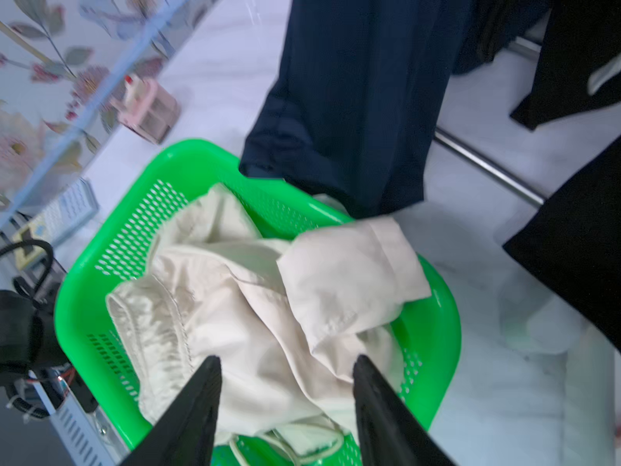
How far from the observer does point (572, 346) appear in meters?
0.245

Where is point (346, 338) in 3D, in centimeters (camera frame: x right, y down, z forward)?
(2.9, 8.4, 23.2)

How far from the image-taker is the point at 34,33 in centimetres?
38.5

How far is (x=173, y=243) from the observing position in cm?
31.6

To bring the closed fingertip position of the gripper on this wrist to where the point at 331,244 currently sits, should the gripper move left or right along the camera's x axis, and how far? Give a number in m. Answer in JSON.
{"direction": "right", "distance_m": 0.024}

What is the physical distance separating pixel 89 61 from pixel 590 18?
0.729 meters

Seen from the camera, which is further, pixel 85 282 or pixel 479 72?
pixel 479 72

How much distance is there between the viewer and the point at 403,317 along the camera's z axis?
0.260m

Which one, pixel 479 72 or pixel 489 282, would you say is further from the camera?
pixel 479 72

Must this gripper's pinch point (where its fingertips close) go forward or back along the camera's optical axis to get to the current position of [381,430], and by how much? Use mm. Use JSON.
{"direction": "back", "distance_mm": 22}

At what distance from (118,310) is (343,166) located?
0.866 feet

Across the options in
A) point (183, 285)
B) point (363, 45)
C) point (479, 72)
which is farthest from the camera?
point (479, 72)

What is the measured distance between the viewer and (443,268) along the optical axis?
0.314 metres

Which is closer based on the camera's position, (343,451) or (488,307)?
(343,451)

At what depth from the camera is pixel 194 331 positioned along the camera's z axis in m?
0.239

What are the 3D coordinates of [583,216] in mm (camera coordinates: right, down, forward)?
(226, -14, 241)

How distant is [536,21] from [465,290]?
33.1cm

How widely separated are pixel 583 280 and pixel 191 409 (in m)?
0.307

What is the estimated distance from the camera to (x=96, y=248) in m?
0.290

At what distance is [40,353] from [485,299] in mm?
523

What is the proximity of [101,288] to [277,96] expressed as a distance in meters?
0.302

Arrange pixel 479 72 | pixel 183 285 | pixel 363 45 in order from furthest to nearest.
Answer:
pixel 479 72 → pixel 183 285 → pixel 363 45

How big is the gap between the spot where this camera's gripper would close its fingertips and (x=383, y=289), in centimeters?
12.2

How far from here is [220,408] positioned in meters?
0.206

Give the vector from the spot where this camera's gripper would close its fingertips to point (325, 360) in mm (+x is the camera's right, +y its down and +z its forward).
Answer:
(20, 50, 125)

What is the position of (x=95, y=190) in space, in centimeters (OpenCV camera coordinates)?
(-40.1, -7.4, 44.4)

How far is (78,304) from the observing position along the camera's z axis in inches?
10.93
